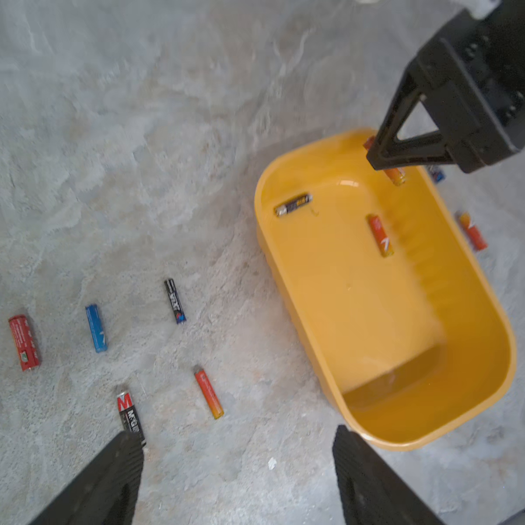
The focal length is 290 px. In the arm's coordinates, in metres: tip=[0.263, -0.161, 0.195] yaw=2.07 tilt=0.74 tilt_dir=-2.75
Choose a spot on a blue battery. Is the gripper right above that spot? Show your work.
Blue battery: at (92, 312)
Where the gripper would land: (223, 385)
Offset right in the picture ≈ -0.120 m
Offset up in the picture ≈ 0.061 m
Picture right, in the arm's axes = (cos(yaw), sin(yaw)) = (cos(2.07), sin(2.07)) = (-0.479, 0.878)
Picture up, in the arm's axes = (-sin(yaw), cos(yaw)) = (-0.878, -0.479)
Move = offset right · picture right + offset up · picture up = -0.120 · (-0.479, 0.878) + 0.061 · (-0.878, -0.479) = (0.004, -0.135) m
Target = tip + move = (0.263, -0.161) + (0.004, -0.135) = (0.267, -0.296) m
Distance to move = √(0.004² + (-0.135)²) = 0.135 m
Lined up (within 0.02 m)? 0.135 ≥ 0.02, so no
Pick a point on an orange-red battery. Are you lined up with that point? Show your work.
Orange-red battery: at (200, 374)
Where the gripper would land: (223, 385)
Offset right in the picture ≈ -0.021 m
Offset up in the picture ≈ 0.009 m
Picture right, in the arm's axes = (cos(yaw), sin(yaw)) = (cos(2.07), sin(2.07)) = (-0.479, 0.878)
Picture up, in the arm's axes = (-sin(yaw), cos(yaw)) = (-0.878, -0.479)
Move = offset right · picture right + offset up · picture up = -0.021 · (-0.479, 0.878) + 0.009 · (-0.878, -0.479) = (0.002, -0.023) m
Target = tip + move = (0.263, -0.161) + (0.002, -0.023) = (0.265, -0.184) m
Distance to move = √(0.002² + (-0.023)²) = 0.023 m
Lined up (within 0.02 m)? 0.023 ≥ 0.02, so no
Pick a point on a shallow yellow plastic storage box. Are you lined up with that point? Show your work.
Shallow yellow plastic storage box: at (401, 323)
Where the gripper would land: (223, 385)
Offset right in the picture ≈ 0.179 m
Offset up in the picture ≈ 0.053 m
Picture right, in the arm's axes = (cos(yaw), sin(yaw)) = (cos(2.07), sin(2.07)) = (-0.479, 0.878)
Picture up, in the arm's axes = (-sin(yaw), cos(yaw)) = (-0.878, -0.479)
Move = offset right · picture right + offset up · picture up = 0.179 · (-0.479, 0.878) + 0.053 · (-0.878, -0.479) = (-0.132, 0.132) m
Target = tip + move = (0.263, -0.161) + (-0.132, 0.132) = (0.131, -0.029) m
Distance to move = √((-0.132)² + 0.132²) = 0.187 m
Lined up (within 0.02 m)? 0.187 ≥ 0.02, so no
